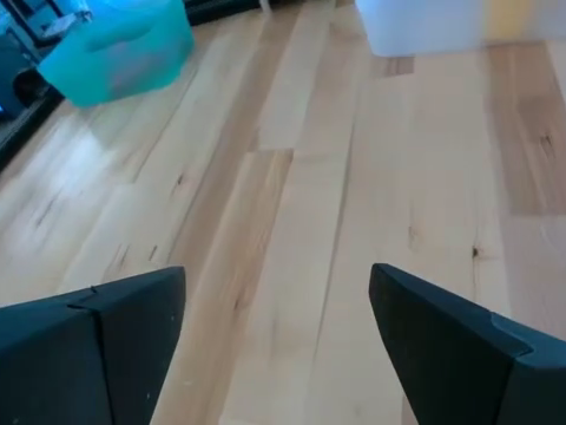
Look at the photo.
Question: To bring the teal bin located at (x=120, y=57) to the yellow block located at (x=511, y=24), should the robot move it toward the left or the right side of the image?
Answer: Right.

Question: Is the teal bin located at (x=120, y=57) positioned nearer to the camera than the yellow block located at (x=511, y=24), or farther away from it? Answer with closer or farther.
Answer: Farther.

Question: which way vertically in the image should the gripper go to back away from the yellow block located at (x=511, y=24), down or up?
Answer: Down.

